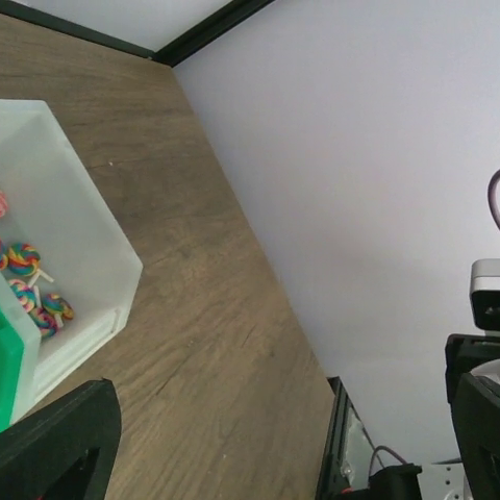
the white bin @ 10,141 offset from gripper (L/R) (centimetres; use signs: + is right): -20.3
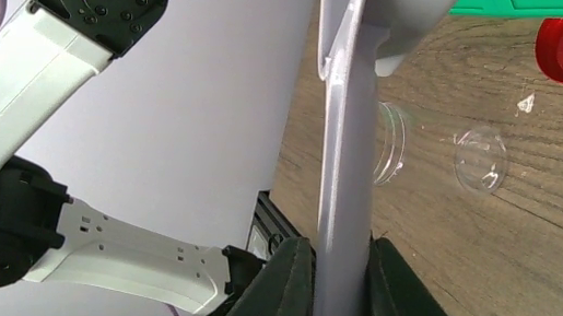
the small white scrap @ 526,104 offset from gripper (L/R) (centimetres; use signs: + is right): +15.2
